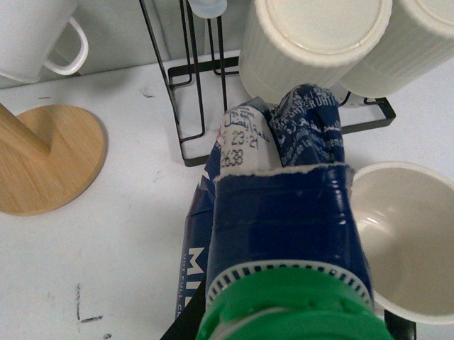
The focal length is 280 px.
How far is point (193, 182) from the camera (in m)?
0.28
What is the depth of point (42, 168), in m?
0.27
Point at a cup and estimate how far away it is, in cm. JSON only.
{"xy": [402, 201], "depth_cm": 22.2}
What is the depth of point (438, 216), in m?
0.20
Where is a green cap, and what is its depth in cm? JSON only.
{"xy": [294, 304], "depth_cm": 4.9}
